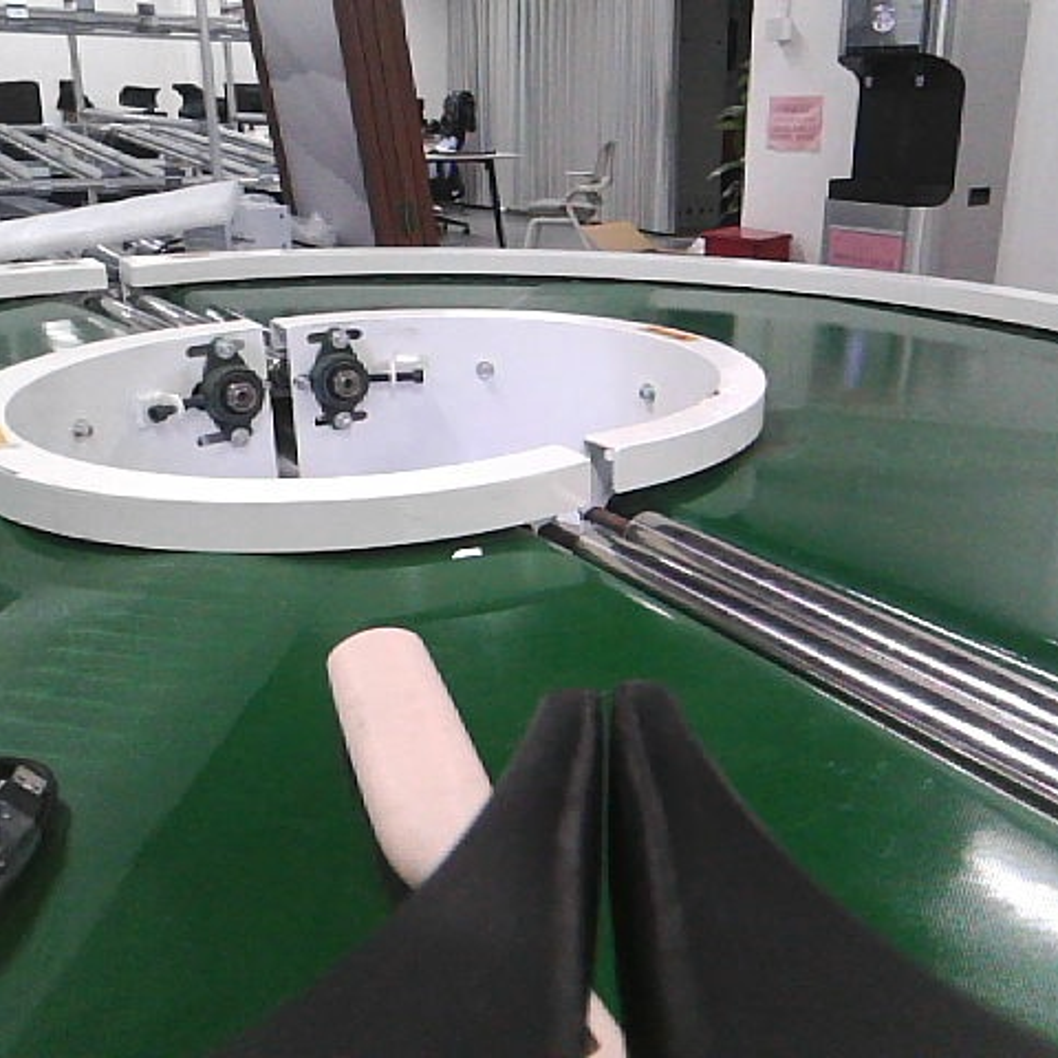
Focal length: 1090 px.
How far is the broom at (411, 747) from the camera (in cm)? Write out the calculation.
Real span ~ 3.7 cm
Edge pixels: (358, 773), (462, 724)
Span in pixels = sqrt((462 - 358)**2 + (773 - 724)**2) = 115 px
Distance = focal length * real span / span in pixels = 1090 * 3.7 / 115 = 35.1 cm
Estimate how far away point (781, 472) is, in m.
0.817
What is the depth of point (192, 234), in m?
2.005
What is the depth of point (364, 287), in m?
1.606
